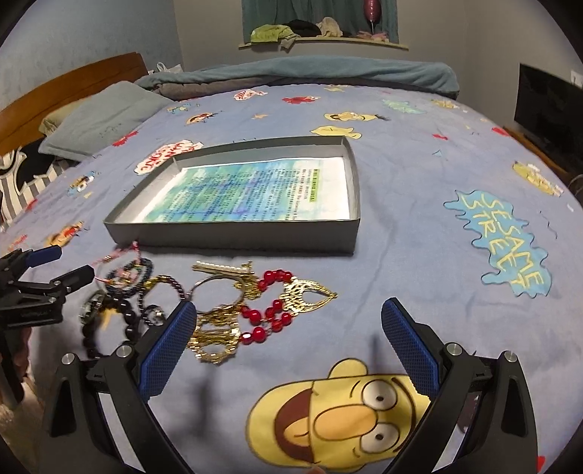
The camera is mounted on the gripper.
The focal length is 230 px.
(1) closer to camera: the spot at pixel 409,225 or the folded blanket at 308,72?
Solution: spot at pixel 409,225
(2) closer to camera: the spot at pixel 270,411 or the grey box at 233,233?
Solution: spot at pixel 270,411
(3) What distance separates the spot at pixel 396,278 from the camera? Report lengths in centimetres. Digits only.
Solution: 16.4
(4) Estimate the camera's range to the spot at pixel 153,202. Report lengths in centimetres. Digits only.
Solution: 30.2
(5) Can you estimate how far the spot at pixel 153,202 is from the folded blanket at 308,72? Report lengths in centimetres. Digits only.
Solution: 102.1
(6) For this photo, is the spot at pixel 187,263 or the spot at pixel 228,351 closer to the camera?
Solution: spot at pixel 228,351
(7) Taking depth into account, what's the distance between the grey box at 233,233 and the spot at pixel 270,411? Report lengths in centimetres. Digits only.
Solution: 13.8
